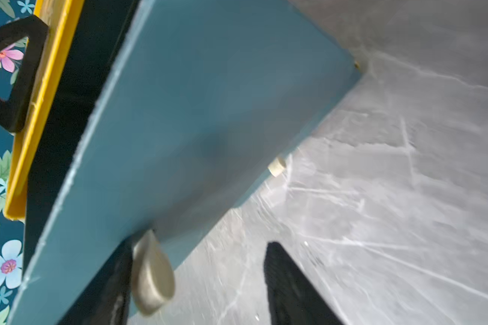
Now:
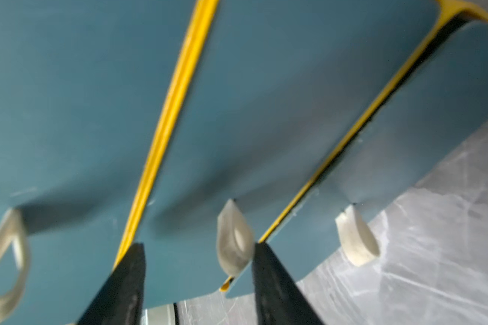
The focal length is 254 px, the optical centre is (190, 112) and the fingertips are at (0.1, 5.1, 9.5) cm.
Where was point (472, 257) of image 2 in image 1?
[328, 168]
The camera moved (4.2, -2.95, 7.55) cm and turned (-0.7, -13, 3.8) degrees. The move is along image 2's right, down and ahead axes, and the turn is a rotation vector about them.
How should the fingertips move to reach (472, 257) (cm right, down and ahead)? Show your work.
In image 1: (328, 168)
Lens distortion: small
Corrected for the turn = (328, 168) rotated by (0.7, 13, -3.8) degrees = (419, 161)
Parallax in y = 161 − 257 = -96 px
Pixels from centre = 161 − 112 = 49 px
Depth = (focal length × move down − pixels from centre × move ahead) ÷ parallax = (254 × (-2.95) − 49 × 7.55) ÷ (-96) = (-749.3 − 369.95) ÷ (-96) = -1119.25 ÷ (-96) = 11.7 cm
Right of the camera ≈ 13.0 cm
Down from the camera ≈ 6.3 cm
Offset = (right, down, depth) − fingertips = (13.0, 6.3, 11.7) − (0.1, 5.1, 9.5) = (12.9, 1.2, 2.2) cm
Between the fingers? no
